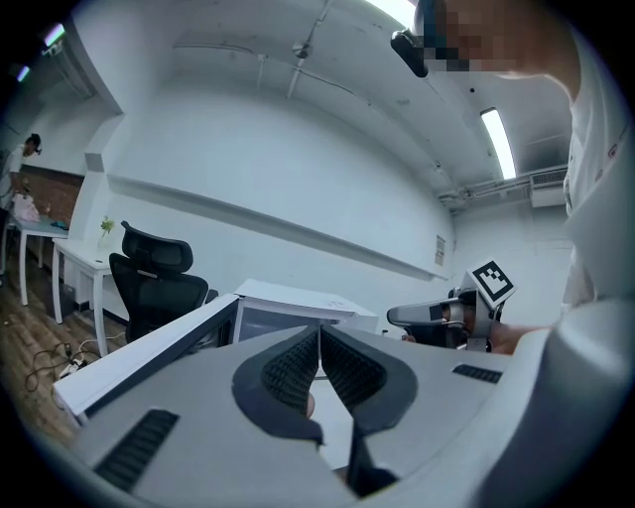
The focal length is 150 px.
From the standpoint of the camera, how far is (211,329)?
20.0cm

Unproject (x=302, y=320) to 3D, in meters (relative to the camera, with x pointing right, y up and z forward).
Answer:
(-0.072, -0.319, 0.669)

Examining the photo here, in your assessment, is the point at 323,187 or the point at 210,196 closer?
the point at 210,196

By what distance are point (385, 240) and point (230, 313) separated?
189.7 centimetres

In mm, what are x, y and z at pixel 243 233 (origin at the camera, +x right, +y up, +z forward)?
(-708, 192, 1346)

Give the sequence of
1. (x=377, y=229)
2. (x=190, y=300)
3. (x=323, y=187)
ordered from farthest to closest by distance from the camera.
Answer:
(x=377, y=229), (x=323, y=187), (x=190, y=300)

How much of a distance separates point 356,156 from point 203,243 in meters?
2.003

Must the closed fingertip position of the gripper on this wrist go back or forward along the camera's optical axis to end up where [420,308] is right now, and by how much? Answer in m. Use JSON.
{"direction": "forward", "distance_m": 0.067}

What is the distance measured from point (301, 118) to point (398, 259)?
2.197 metres

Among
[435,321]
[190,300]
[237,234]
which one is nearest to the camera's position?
[435,321]

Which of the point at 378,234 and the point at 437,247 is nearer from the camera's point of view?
the point at 378,234

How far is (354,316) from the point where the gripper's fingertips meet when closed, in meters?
0.365

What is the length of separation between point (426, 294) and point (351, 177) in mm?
2427

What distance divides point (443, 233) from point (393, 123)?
226.7 cm

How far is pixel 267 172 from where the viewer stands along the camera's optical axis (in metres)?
1.293

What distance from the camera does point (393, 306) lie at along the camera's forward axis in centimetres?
203.8

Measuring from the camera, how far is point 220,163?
1.126 meters

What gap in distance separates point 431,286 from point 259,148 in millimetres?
3442

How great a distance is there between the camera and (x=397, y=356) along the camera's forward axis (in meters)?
0.062

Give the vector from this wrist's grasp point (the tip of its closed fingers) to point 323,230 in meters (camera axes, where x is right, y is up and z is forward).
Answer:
(0.058, 0.287, 1.396)

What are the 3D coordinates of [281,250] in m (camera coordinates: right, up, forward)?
(-0.363, 0.031, 1.481)

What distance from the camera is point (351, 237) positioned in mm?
1629

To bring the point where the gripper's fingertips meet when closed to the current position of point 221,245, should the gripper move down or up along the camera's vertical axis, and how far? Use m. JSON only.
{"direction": "up", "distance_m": 0.129}

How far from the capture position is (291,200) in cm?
138.1

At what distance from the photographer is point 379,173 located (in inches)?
71.94

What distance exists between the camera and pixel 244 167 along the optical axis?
121.1cm

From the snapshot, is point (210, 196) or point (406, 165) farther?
point (406, 165)
